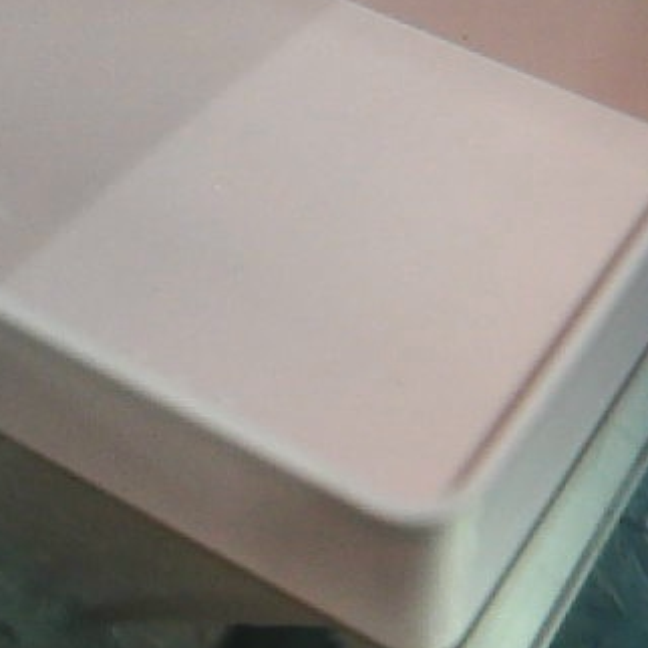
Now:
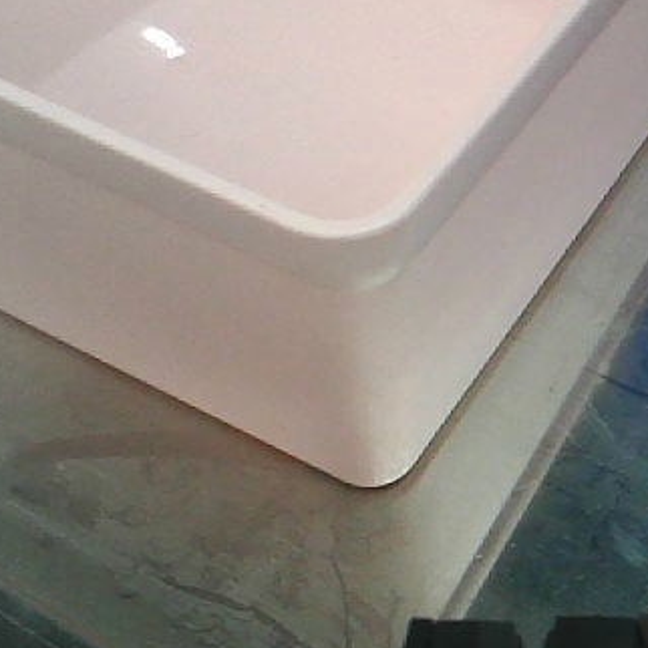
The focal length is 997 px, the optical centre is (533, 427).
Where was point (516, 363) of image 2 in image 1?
[563, 518]
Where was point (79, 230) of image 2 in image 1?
[147, 434]
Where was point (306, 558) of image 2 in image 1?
out of view
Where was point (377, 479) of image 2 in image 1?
out of view
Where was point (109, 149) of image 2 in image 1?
[189, 400]
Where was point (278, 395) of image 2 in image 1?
[335, 582]
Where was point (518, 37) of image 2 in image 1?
[566, 157]
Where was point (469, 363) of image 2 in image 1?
[520, 529]
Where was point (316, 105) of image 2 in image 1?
[367, 233]
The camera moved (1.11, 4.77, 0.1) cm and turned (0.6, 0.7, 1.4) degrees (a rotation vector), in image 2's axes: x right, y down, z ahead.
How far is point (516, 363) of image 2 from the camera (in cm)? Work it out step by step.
Same point in image 1: (563, 518)
Lens distortion: small
Corrected for the turn = (563, 518) rotated by (-0.6, -0.7, -1.4) degrees = (553, 528)
Parallax in y = 528 − 363 = 165 px
Pixels from centre = 528 − 427 = 101 px
Depth = (focal length × move down − pixels from centre × move ahead) ÷ parallax = (997 × 4.77 − 101 × 0.1) ÷ 165 = (4755.69 − 10.1) ÷ 165 = 4745.59 ÷ 165 = 28.8 cm
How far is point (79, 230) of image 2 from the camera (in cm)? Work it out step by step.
Same point in image 1: (147, 434)
Lens distortion: small
Corrected for the turn = (147, 434) rotated by (-0.6, -0.7, -1.4) degrees = (133, 454)
Parallax in y = 454 − 230 = 224 px
Pixels from centre = 454 − 427 = 27 px
Depth = (focal length × move down − pixels from centre × move ahead) ÷ parallax = (997 × 4.77 − 27 × 0.1) ÷ 224 = (4755.69 − 2.7) ÷ 224 = 4752.99 ÷ 224 = 21.2 cm
